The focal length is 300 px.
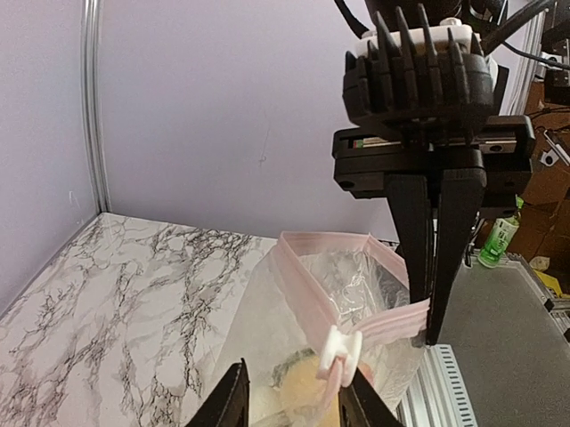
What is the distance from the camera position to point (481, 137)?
0.374ft

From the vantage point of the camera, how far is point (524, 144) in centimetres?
10.5

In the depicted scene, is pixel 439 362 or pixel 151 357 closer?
pixel 151 357

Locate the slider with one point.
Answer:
(341,350)

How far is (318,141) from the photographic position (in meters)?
0.644

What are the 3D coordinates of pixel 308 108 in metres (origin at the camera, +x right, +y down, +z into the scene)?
(0.038, -0.235, 0.610)

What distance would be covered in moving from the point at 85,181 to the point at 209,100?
393 millimetres

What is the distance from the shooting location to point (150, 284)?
529 millimetres

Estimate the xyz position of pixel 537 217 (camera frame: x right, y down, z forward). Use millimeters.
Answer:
(2026, -16, 1896)

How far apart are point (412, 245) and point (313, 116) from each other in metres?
0.547

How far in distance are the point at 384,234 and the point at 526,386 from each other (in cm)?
50.6

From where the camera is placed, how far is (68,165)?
575mm

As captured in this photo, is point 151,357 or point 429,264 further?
point 151,357

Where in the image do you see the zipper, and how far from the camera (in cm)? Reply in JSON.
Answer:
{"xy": [396, 320], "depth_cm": 11.2}

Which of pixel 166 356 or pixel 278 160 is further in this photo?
pixel 278 160

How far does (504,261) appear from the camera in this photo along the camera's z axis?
2.437ft

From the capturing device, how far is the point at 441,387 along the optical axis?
1.306 feet

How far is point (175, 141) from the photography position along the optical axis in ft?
2.147

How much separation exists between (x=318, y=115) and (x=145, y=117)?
0.402m
